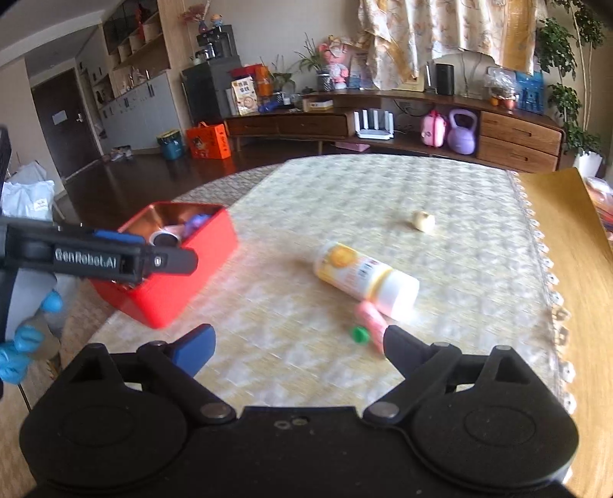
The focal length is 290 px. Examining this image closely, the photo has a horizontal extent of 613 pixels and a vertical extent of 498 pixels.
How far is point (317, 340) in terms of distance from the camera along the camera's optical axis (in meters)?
0.27

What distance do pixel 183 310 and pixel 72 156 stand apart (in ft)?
17.92

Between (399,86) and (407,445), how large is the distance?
1986 millimetres

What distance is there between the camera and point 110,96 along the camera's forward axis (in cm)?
318.2

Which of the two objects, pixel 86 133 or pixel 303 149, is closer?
pixel 303 149

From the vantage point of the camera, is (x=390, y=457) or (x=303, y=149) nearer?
(x=390, y=457)

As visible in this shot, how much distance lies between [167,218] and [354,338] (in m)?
0.38

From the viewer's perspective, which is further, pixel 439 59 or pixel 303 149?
pixel 303 149

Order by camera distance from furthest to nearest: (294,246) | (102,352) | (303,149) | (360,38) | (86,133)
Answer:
1. (86,133)
2. (303,149)
3. (360,38)
4. (294,246)
5. (102,352)

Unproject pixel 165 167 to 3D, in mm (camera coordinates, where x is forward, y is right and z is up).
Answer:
(2536, -1360, 942)

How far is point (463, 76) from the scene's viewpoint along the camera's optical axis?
1317mm

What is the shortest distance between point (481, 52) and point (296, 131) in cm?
141.6

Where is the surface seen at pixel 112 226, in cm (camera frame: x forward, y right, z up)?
(176.6, -138.6, 25.9)

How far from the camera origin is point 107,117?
340.2 centimetres

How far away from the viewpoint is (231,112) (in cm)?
221.2

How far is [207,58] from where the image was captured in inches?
80.23

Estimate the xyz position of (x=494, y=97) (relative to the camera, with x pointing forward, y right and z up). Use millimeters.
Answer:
(1150, 1109, 940)

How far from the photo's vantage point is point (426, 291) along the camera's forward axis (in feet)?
0.96

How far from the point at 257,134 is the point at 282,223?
6.526ft

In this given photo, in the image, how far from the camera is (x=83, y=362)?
66 mm

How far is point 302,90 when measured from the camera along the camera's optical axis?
6.494 ft

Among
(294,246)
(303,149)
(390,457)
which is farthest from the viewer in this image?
(303,149)

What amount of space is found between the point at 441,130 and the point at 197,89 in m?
2.08
